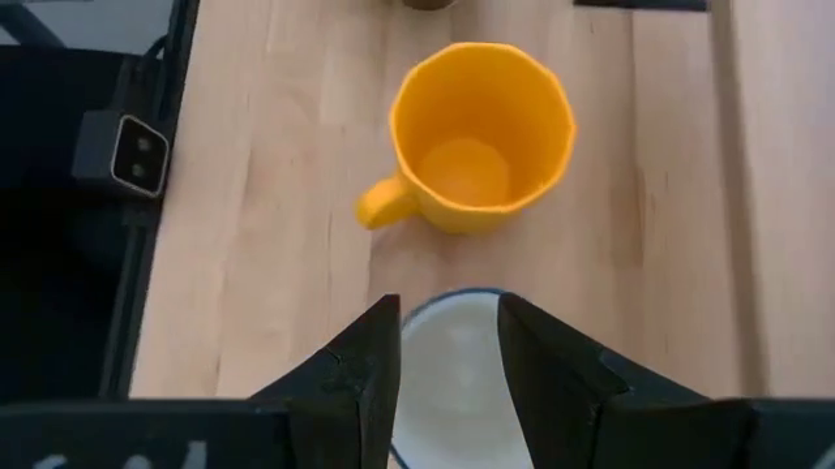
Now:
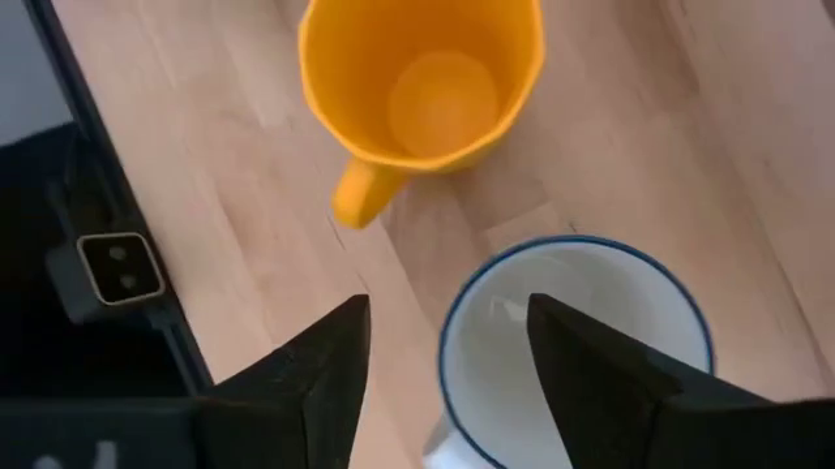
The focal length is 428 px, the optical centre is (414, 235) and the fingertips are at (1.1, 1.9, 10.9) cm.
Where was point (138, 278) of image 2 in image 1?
[146, 173]
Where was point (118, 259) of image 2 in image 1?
[140, 149]
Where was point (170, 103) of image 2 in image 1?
[255, 61]
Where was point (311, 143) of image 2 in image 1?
[350, 152]
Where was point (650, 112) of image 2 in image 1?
[602, 259]
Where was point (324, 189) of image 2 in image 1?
[341, 193]
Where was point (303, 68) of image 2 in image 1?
[399, 93]
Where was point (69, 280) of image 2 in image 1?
[94, 141]
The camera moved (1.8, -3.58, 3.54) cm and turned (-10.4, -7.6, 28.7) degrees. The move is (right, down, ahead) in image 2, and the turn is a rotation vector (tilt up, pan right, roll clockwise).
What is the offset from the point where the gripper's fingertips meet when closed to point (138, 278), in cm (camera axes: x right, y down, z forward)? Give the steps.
In image 1: (146, 173)
Lens distortion: small
With the camera's turn undone = (146, 173) rotated by (10.4, 7.6, -28.7) degrees = (199, 219)
Disparity in x = 199 − 138 = 61 px
Pixels from centre = 199 − 414 = -215 px
Depth = (focal length × move right − pixels from centre × move ahead) ÷ disparity = (428 × 1.8 − (-215) × 3.54) ÷ 61 = (770.4 − (-761.1)) ÷ 61 = 1531.5 ÷ 61 = 25.1 cm
Right of the camera ≈ -16.4 cm
Down from the camera ≈ 2.5 cm
Offset = (right, down, depth) − fingertips = (-16.4, 2.5, 25.1) − (1.1, 1.9, 10.9) = (-17.5, 0.6, 14.2) cm
Between the fingers? no
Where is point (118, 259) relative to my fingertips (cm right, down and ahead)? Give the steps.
In image 1: (140, 149)
Lens distortion: small
With the camera's turn undone = (140, 149) rotated by (10.4, 7.6, -28.7) degrees = (182, 202)
Disparity in x = 182 − 118 = 64 px
Pixels from centre = 182 − 414 = -232 px
Depth = (focal length × move right − pixels from centre × move ahead) ÷ disparity = (428 × 1.8 − (-232) × 3.54) ÷ 64 = (770.4 − (-821.28)) ÷ 64 = 1591.68 ÷ 64 = 24.9 cm
Right of the camera ≈ -17.5 cm
Down from the camera ≈ 1.4 cm
Offset = (right, down, depth) − fingertips = (-17.5, 1.4, 24.9) − (1.1, 1.9, 10.9) = (-18.6, -0.5, 14.0) cm
Between the fingers? no
